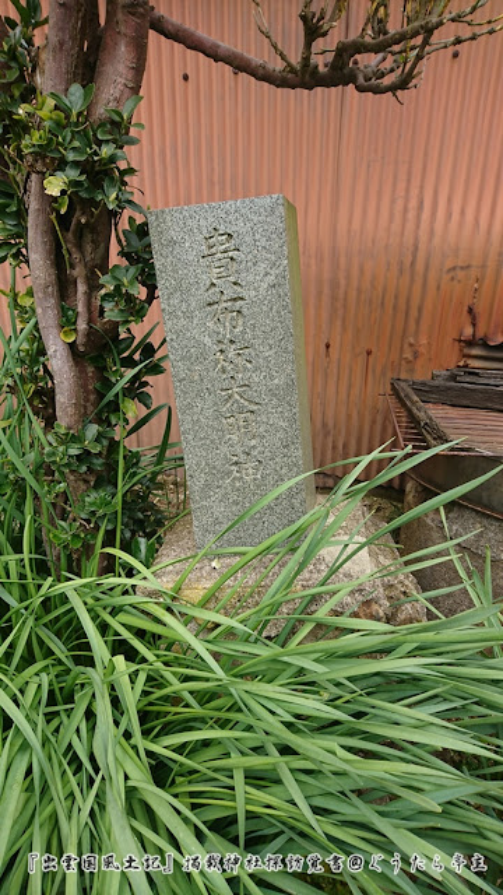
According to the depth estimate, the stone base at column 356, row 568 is 38.5 inches from the camera.
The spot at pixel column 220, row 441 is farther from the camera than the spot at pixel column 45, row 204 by 6.1 inches.
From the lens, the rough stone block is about 38.2 inches away.
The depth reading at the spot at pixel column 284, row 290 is 36.1 inches.
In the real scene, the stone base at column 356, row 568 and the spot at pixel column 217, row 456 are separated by 12.7 inches, point to point.
